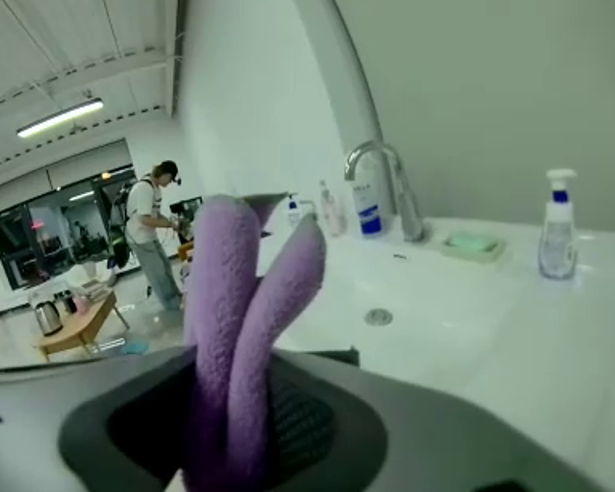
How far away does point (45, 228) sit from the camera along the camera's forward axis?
2.549m

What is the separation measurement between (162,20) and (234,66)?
4.913ft

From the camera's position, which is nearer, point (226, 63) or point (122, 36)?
point (226, 63)

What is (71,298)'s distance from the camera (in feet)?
4.218

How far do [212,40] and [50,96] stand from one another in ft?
6.750

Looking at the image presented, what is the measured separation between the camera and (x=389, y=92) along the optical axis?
747 mm

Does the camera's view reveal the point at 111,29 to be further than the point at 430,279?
Yes

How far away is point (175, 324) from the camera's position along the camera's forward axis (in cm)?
187.4

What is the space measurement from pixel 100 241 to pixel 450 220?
4558 millimetres

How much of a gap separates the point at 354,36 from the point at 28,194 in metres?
5.096

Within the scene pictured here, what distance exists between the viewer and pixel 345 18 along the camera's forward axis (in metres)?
0.709

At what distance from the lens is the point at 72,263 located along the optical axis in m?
2.906

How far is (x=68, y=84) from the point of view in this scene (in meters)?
1.427

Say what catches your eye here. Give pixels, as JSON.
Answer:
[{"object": "towel", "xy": [236, 290]}]

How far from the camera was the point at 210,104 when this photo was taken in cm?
180.2

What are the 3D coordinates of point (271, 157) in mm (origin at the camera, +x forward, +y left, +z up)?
(1244, 177, 471)

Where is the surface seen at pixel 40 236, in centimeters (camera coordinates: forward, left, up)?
(252.4, 443.4, 7.0)

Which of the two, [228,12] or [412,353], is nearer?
[412,353]
